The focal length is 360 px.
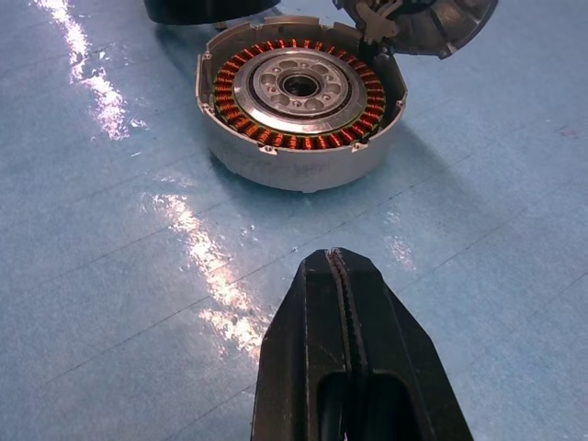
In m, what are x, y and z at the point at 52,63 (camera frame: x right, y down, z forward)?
(-0.138, -0.092, 0.209)

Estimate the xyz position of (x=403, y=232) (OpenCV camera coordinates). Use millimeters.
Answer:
(51, 5, 163)

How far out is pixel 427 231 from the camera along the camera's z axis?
0.165m

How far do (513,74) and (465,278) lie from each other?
0.154 m

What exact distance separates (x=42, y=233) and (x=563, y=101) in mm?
289

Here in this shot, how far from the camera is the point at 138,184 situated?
0.554 ft

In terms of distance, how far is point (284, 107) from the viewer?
6.32 inches

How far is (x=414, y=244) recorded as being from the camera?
16.1 centimetres

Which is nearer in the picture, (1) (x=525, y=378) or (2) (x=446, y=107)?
(1) (x=525, y=378)

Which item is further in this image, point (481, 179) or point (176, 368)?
point (481, 179)

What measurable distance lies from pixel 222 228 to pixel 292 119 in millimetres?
56

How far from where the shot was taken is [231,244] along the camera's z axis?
156 mm

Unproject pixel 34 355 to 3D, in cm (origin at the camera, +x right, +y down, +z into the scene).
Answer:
(-9.1, 4.8, 12.9)

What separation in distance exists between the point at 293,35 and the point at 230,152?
3.32 inches

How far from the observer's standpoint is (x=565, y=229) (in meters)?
0.170

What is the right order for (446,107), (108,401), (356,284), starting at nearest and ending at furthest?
(356,284), (108,401), (446,107)

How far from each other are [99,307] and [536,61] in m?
0.289

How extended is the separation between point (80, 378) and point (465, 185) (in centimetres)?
18.4

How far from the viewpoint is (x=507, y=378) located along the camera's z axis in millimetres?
134

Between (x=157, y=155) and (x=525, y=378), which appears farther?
(x=157, y=155)

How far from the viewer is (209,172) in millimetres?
175

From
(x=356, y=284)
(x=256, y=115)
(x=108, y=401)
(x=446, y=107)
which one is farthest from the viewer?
(x=446, y=107)

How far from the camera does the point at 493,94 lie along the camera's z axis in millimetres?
217
